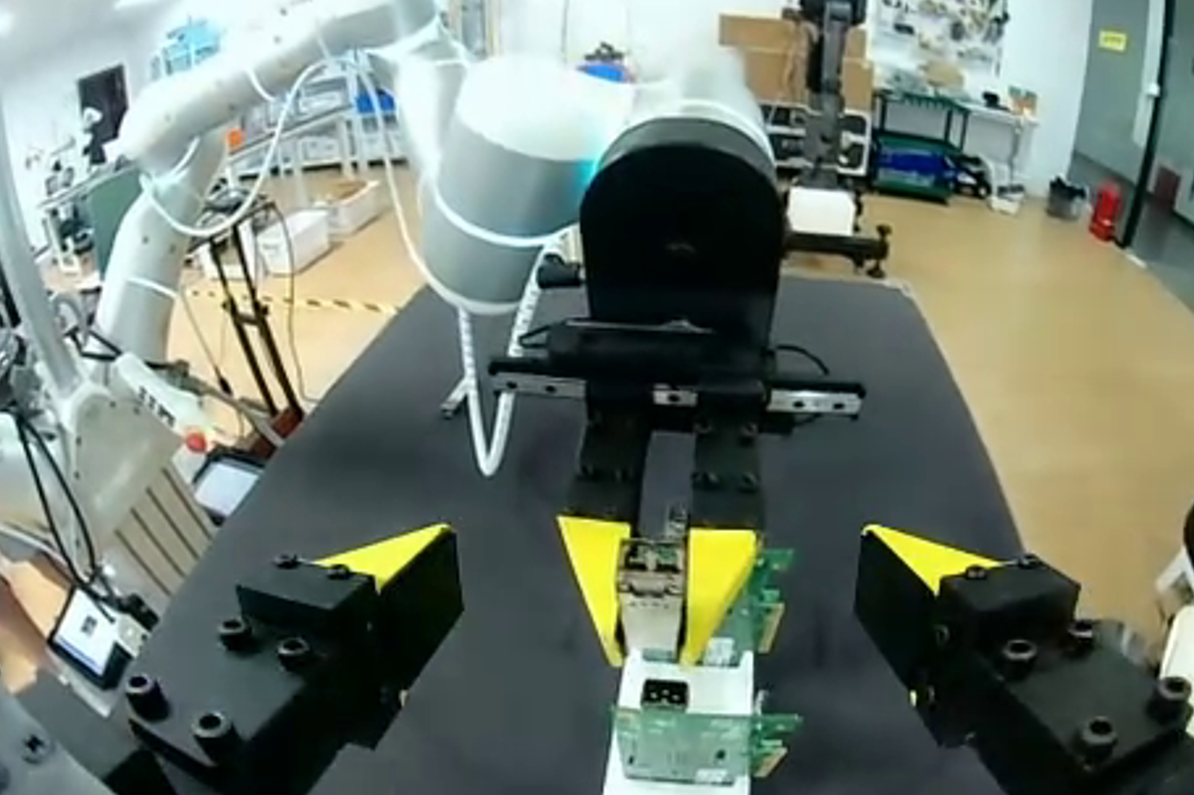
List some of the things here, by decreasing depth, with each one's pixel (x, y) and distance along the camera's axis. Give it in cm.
- cardboard box: [770, 74]; 323.7 cm
- red fire extinguisher: [1106, 208]; 319.2 cm
- cardboard box: [743, 32]; 317.0 cm

